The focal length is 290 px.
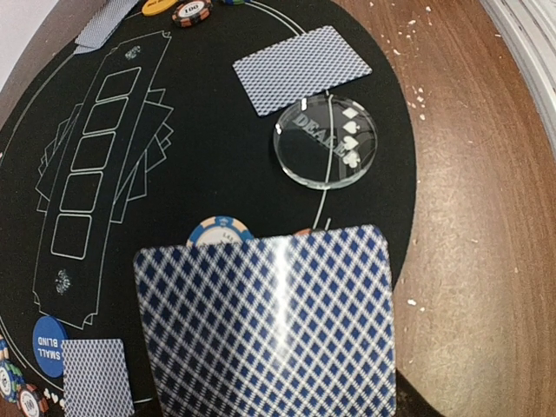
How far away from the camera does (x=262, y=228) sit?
6.33 inches

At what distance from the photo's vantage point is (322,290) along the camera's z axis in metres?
0.06

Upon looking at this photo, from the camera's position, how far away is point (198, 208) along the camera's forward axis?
17.1cm

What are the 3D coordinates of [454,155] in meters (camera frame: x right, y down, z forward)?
(0.104, -0.038, 0.157)

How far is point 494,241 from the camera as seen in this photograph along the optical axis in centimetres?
14.0

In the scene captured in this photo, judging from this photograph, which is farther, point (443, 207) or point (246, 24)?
point (246, 24)

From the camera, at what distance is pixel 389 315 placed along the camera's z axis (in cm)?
6.3

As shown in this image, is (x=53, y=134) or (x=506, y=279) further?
(x=53, y=134)

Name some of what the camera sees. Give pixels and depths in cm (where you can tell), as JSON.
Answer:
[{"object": "clear dealer disc", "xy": [324, 143]}, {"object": "blue small-blind button", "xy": [50, 339], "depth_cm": 16.0}, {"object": "blue-striped chip", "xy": [221, 230], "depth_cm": 15.4}, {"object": "blue-diamond-backed playing card", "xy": [269, 321], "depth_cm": 5.9}]

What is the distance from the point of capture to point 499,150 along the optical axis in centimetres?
15.3

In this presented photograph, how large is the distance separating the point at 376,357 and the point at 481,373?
118 millimetres

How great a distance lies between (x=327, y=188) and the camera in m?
0.16

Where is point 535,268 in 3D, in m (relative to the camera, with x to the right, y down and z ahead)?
(0.150, 0.031, 0.130)

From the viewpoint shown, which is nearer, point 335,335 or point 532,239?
point 335,335

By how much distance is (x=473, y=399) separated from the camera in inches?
4.63

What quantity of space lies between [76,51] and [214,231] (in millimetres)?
328

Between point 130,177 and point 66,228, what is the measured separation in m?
0.07

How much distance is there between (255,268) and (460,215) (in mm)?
138
